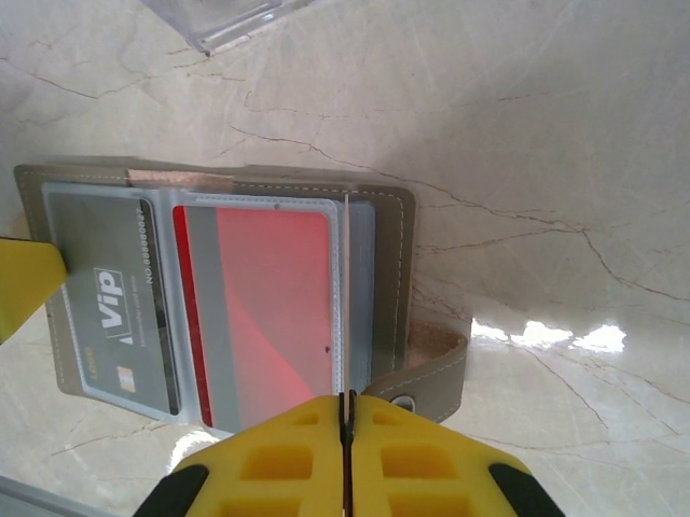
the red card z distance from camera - 0.135 metres
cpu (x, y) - not in frame
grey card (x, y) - x=108, y=312
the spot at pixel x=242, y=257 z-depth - 0.134 metres
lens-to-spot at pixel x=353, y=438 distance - 0.070 metres
